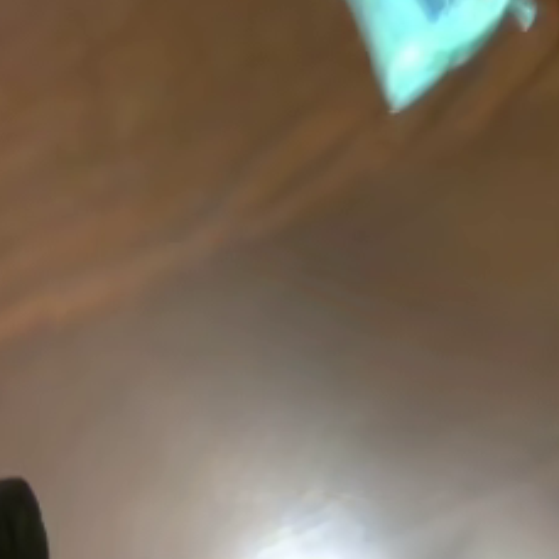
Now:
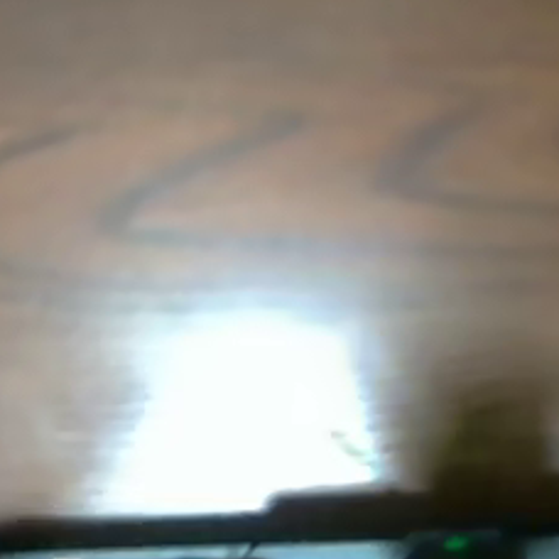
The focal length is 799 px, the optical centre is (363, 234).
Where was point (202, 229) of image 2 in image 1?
out of view
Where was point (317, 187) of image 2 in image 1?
out of view
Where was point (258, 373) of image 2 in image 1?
out of view
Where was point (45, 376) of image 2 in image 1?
out of view
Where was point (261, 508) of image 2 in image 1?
out of view
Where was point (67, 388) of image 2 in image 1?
out of view
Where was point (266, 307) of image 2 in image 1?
out of view
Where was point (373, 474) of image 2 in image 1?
out of view
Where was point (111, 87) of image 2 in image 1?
out of view
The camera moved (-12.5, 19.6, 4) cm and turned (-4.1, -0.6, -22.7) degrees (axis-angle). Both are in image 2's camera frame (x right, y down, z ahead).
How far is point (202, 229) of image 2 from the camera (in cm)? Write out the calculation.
In image 1: out of view, so can't triangulate
Estimated depth ≈ 39.0 cm
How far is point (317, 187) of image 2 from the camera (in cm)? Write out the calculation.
In image 1: out of view, so can't triangulate
Estimated depth ≈ 38.6 cm
